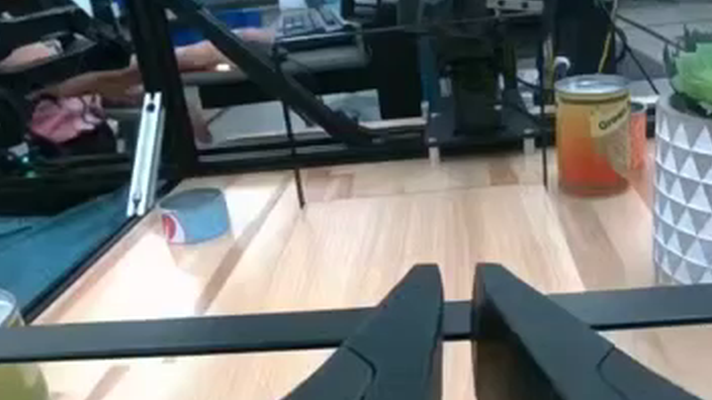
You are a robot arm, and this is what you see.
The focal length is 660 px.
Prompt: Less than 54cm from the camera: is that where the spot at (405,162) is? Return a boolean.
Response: false

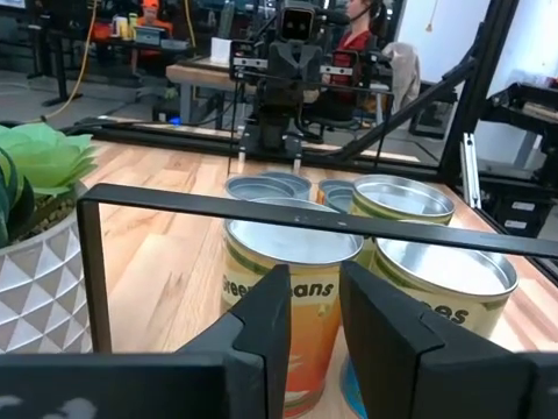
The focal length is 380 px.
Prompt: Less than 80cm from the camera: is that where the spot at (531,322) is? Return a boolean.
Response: true

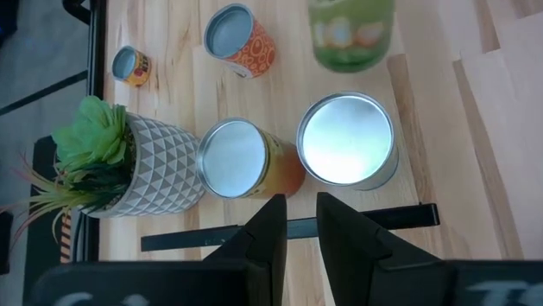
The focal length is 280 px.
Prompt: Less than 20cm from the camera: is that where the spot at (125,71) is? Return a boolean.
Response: false

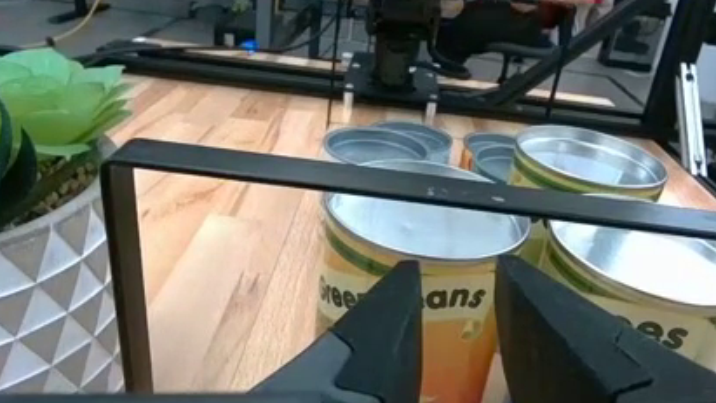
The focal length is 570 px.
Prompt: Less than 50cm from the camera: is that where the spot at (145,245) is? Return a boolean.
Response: true

